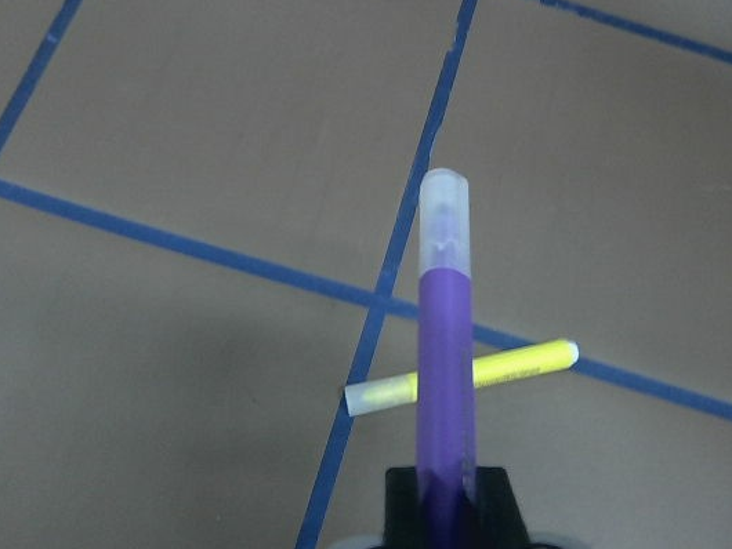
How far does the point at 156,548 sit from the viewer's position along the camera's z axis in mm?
342

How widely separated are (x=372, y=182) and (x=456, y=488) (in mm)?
286

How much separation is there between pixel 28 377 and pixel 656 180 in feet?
1.345

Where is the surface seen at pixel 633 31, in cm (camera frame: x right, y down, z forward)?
(19.7, -18.0, 46.1)

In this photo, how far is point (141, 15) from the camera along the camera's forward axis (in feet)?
1.414

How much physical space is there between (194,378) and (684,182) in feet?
1.134

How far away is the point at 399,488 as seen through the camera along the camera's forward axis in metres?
0.146

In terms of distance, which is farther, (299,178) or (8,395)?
(299,178)

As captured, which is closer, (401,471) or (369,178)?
(401,471)

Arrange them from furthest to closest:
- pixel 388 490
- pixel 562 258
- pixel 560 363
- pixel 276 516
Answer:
1. pixel 562 258
2. pixel 560 363
3. pixel 276 516
4. pixel 388 490

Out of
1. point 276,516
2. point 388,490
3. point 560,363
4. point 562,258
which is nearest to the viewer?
point 388,490

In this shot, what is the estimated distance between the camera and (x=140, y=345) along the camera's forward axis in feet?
1.217

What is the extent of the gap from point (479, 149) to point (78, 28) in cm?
27.4

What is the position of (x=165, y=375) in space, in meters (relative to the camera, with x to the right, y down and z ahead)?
(-0.113, 0.057, 0.367)

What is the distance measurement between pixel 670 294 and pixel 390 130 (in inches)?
8.37

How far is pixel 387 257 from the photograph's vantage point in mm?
398

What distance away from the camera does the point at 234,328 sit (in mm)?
378

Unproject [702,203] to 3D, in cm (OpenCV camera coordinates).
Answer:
(23.0, -4.9, 42.7)

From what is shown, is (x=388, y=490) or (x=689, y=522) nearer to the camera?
(x=388, y=490)

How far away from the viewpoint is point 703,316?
1.324 ft

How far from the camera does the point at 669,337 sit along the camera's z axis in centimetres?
39.8

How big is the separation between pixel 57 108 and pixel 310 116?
0.512 ft

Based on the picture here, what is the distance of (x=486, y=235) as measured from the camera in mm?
407
